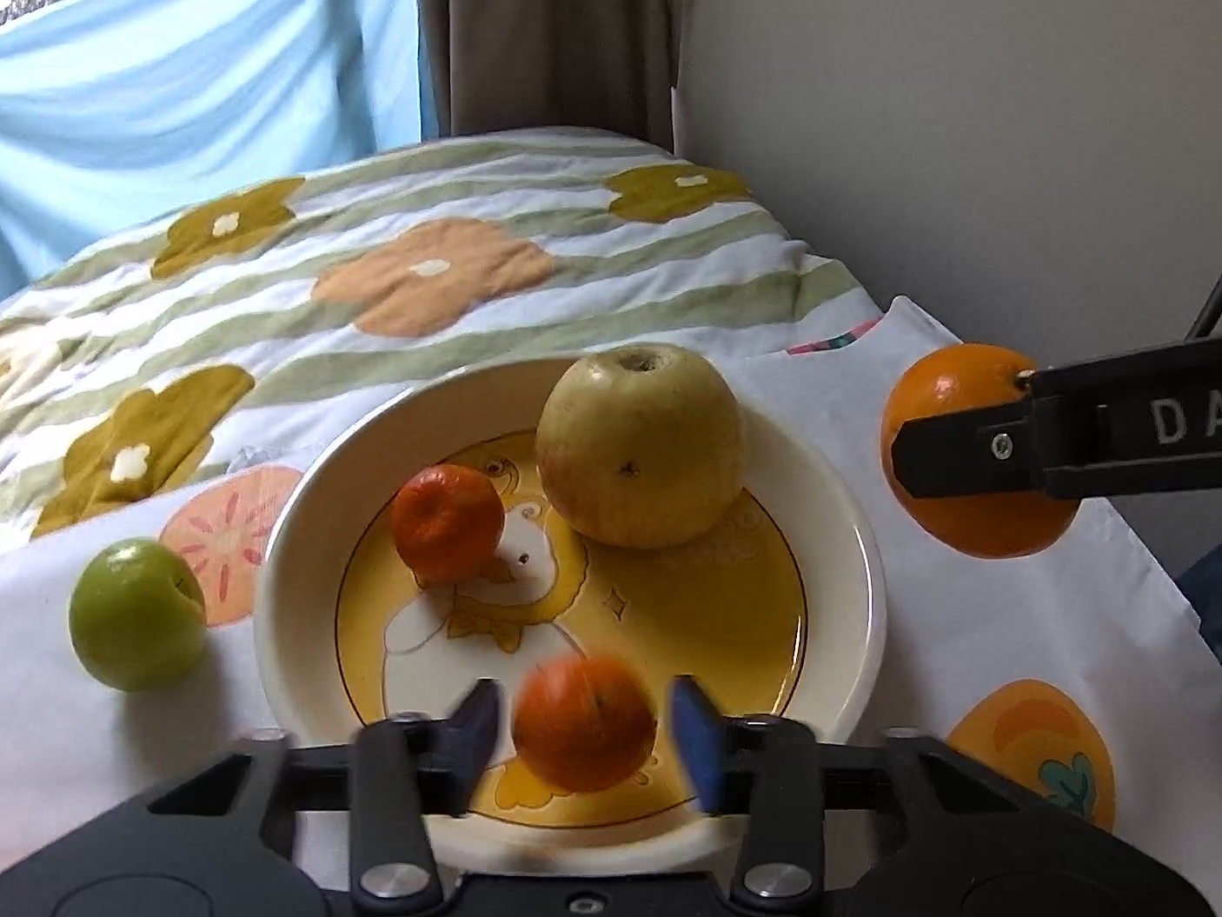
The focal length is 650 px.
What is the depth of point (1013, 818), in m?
0.064
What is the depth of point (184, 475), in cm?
50.8
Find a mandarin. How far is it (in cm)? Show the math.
Pixel: (586, 723)
Edge pixels: (514, 743), (653, 702)
Apparent size = sqrt((653 - 514)^2 + (743 - 702)^2) = 145 px
Actual size: about 3.2 cm
Distance from the camera = focal length * actual size / apparent size = 650 * 3.2 / 145 = 14.3 cm
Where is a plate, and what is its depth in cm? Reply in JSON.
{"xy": [846, 508], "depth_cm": 20.9}
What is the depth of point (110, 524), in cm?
25.4
